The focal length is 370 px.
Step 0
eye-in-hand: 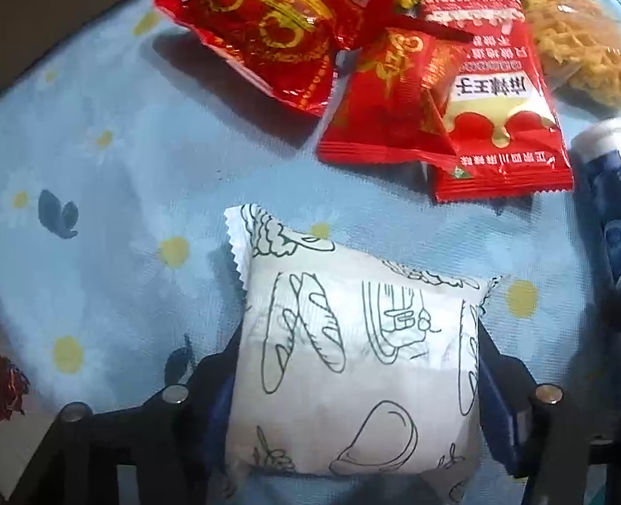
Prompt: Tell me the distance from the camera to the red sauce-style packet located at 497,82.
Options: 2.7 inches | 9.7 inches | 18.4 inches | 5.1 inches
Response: 5.1 inches

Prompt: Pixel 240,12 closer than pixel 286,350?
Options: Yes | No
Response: No

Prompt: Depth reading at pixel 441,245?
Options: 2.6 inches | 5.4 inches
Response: 5.4 inches

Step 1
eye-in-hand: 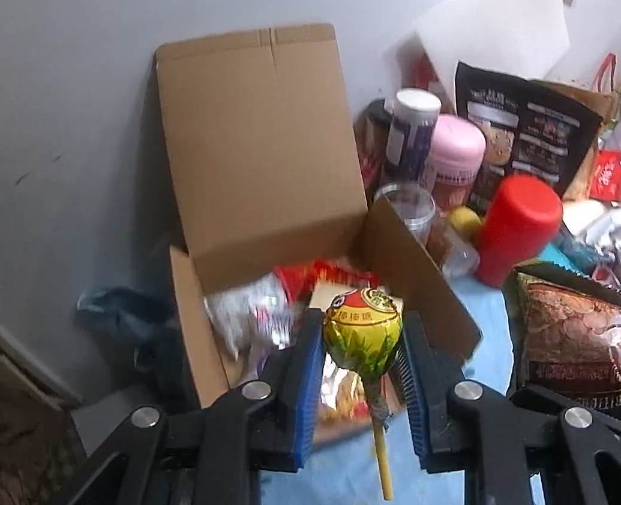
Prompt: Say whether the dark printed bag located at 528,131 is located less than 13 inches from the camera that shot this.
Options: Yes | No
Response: No

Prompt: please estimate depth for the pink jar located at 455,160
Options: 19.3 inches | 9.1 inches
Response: 19.3 inches

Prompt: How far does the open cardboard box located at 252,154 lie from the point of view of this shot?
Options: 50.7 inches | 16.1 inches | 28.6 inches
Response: 16.1 inches

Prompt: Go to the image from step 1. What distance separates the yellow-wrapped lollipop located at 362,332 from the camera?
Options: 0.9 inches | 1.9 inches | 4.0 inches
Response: 4.0 inches

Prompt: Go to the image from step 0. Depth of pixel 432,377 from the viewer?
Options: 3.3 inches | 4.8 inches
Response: 3.3 inches

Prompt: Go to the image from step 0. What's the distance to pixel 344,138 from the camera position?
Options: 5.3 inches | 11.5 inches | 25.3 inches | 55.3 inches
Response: 5.3 inches

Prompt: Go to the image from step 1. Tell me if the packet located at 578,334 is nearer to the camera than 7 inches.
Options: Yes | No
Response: Yes

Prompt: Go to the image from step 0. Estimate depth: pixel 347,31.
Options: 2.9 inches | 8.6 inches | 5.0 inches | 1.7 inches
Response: 5.0 inches

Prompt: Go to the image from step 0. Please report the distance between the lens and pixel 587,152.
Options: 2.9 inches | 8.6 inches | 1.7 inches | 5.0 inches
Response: 5.0 inches

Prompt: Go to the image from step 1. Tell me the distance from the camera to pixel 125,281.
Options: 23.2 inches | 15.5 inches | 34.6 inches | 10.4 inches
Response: 23.2 inches

